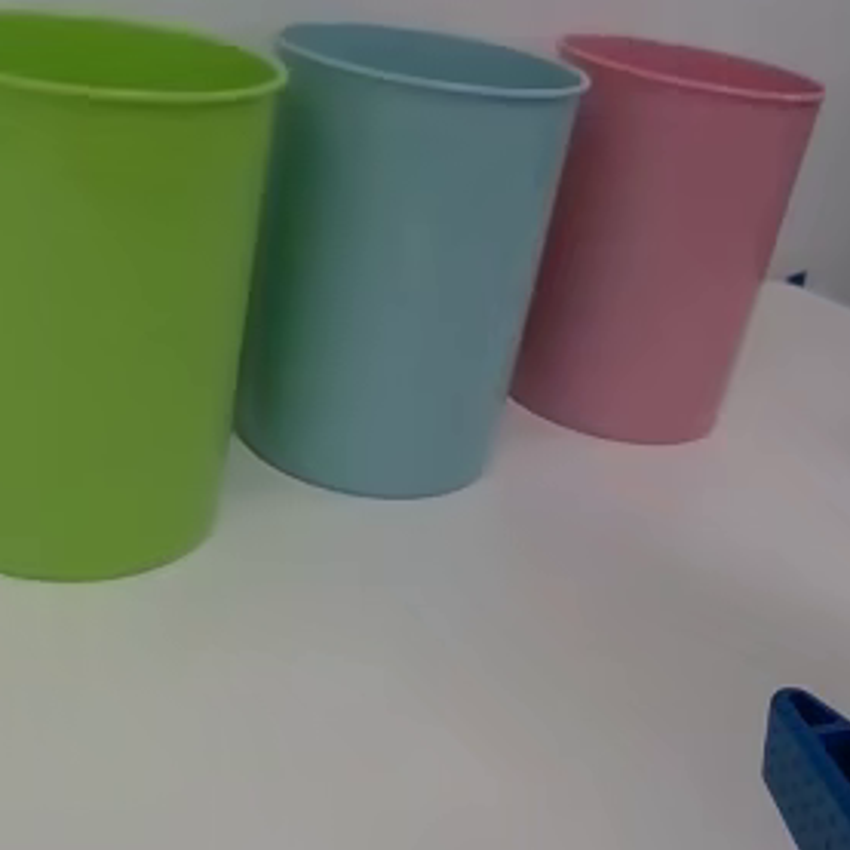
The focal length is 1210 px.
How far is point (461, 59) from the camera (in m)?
0.67
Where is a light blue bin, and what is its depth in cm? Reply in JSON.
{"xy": [403, 216], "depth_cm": 54.9}
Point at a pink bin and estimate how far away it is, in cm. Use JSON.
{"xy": [670, 210], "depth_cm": 64.7}
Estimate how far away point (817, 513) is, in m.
0.66
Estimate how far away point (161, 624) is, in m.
0.50
